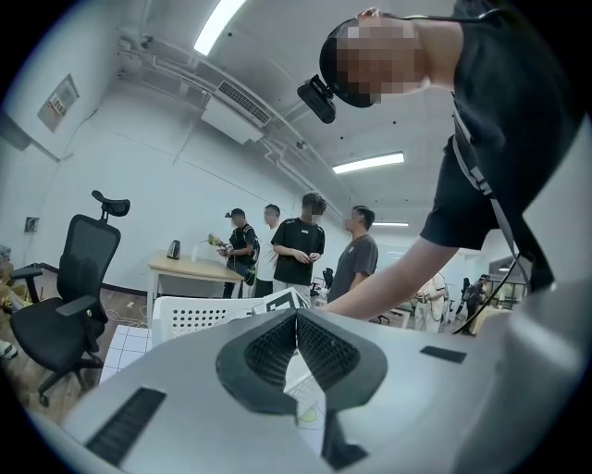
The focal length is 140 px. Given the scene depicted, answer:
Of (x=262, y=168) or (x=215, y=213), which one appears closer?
(x=215, y=213)

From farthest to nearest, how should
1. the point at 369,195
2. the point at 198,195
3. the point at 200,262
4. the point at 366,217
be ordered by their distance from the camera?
the point at 369,195 > the point at 198,195 > the point at 200,262 > the point at 366,217

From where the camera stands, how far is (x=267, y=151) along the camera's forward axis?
2707mm

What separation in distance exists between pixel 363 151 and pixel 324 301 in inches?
128.35

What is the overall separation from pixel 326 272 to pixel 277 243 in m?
2.639

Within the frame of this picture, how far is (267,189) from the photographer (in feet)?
9.523

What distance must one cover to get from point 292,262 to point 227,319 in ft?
3.869

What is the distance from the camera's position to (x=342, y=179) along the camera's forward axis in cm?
380.0

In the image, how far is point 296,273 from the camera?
4.766 feet

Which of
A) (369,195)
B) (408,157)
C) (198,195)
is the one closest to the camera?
(198,195)

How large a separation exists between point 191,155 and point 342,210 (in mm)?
4617

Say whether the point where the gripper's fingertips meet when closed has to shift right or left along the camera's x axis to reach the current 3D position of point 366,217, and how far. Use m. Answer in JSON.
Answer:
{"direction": "right", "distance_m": 0.639}

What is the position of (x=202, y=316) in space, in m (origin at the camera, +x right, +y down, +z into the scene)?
(-0.205, 0.172, 0.254)

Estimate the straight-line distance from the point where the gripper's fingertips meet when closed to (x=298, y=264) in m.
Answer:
1.375

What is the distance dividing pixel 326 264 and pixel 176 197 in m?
4.464

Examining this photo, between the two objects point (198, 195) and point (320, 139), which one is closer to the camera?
point (198, 195)

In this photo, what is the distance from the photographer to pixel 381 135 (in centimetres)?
206.3

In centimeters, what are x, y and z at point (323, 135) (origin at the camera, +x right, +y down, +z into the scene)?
(59.9, -214.5, 248.1)

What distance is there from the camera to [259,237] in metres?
2.849

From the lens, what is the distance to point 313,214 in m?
1.507

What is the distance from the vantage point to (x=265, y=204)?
2.885 meters

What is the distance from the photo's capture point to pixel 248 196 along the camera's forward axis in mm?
2593

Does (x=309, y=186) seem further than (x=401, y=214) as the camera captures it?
No

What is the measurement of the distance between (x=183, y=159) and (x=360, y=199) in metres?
5.067

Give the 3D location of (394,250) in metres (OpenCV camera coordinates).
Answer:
(3.866, 0.451, 4.713)

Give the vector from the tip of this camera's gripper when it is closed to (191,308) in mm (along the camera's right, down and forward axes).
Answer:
(-227, 95, 128)

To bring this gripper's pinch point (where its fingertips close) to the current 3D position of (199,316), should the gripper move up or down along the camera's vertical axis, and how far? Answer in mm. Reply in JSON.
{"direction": "down", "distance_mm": 117}
